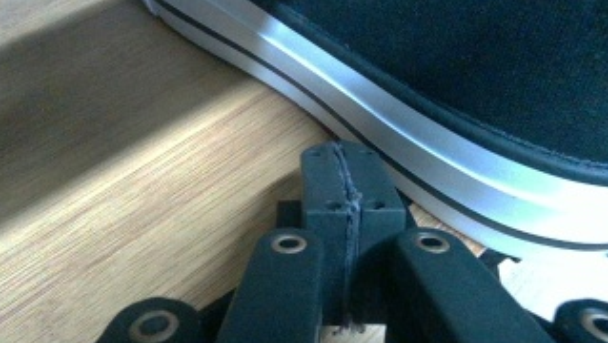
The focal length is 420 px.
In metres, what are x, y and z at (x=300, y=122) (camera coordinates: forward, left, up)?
(0.130, 0.001, 0.015)

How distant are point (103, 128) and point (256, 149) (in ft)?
0.164

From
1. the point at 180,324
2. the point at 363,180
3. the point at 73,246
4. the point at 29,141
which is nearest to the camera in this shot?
the point at 180,324

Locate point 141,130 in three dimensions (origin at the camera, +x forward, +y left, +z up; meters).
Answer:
(0.129, 0.051, 0.013)

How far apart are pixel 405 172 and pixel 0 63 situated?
0.489 ft

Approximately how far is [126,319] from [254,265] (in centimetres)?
1.9

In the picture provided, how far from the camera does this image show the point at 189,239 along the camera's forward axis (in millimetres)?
108

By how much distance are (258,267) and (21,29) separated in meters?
0.158

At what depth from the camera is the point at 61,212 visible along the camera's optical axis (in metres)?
0.113

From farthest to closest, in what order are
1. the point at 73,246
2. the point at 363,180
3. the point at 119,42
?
the point at 119,42 > the point at 73,246 > the point at 363,180

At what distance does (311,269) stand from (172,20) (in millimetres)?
124

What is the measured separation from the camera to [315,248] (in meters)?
0.067

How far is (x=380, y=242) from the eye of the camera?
0.250 ft

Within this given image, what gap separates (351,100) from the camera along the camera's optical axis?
0.114 meters

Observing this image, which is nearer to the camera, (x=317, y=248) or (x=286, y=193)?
(x=317, y=248)

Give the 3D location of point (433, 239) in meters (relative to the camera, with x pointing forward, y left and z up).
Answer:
(0.071, -0.022, -0.012)

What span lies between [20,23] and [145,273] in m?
0.127

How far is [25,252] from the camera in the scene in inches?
4.19

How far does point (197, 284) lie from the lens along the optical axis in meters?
0.101

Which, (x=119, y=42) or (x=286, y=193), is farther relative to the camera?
(x=119, y=42)

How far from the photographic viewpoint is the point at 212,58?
148 mm

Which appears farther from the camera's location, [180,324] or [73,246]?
[73,246]

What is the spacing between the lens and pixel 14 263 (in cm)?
10.5
